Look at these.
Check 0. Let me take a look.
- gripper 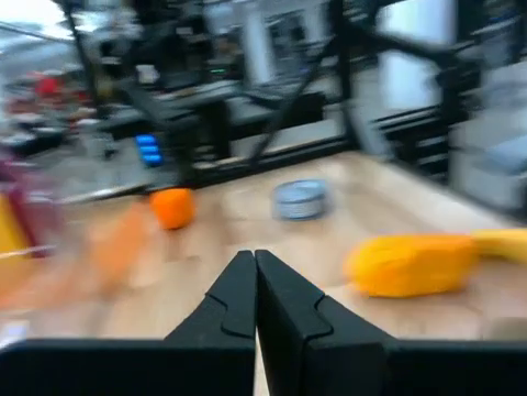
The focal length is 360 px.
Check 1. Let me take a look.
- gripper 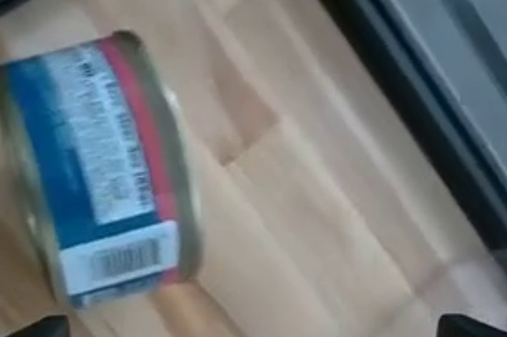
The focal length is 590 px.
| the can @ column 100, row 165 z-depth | 155 mm |
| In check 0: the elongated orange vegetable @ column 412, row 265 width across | 54 mm |
